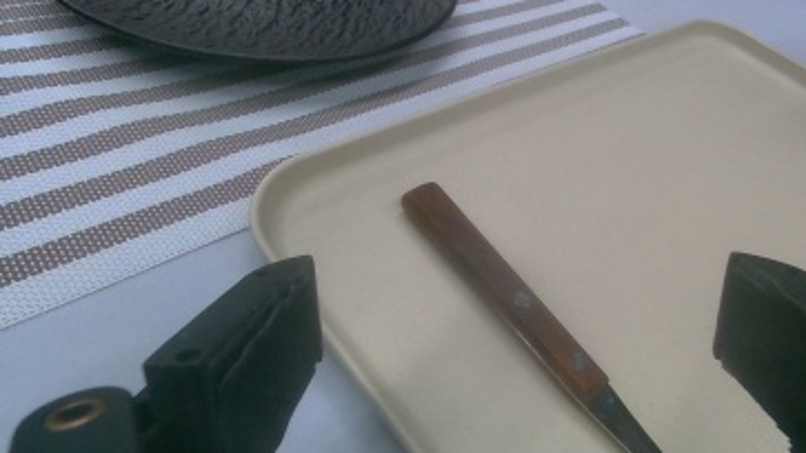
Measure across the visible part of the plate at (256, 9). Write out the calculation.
Actual size ≈ 15.1 cm
Opposite edges: (98, 22), (440, 22)
Apparent size = 440 − 98 = 342 px
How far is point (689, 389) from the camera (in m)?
0.168
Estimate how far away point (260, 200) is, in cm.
16.6
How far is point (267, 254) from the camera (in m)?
0.153
